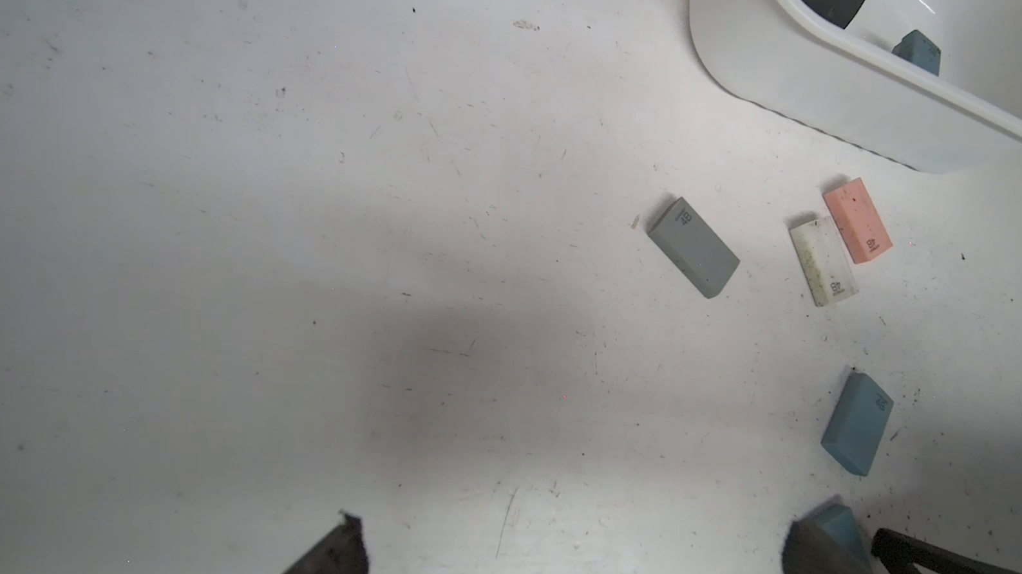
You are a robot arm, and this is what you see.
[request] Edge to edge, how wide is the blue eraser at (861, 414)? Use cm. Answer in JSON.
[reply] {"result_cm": 2.9}
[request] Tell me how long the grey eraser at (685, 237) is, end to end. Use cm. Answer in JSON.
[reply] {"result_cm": 4.5}
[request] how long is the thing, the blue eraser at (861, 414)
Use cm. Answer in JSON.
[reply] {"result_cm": 4.6}
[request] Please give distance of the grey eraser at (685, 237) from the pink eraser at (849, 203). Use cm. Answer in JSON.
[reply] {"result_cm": 11.8}
